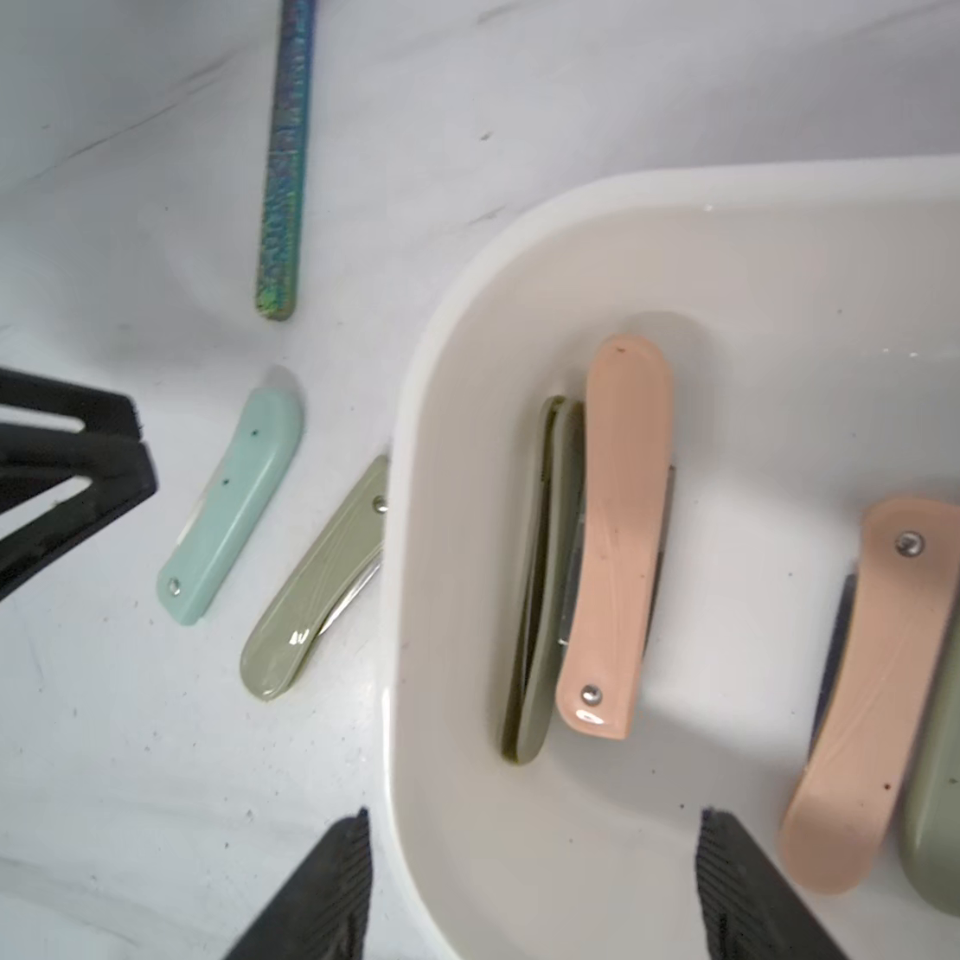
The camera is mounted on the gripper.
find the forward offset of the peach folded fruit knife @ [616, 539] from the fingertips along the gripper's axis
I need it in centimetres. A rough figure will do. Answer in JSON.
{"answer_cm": 7}
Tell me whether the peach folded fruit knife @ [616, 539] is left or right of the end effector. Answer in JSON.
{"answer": "right"}
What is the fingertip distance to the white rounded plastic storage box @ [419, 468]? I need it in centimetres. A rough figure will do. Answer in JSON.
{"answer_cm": 7}
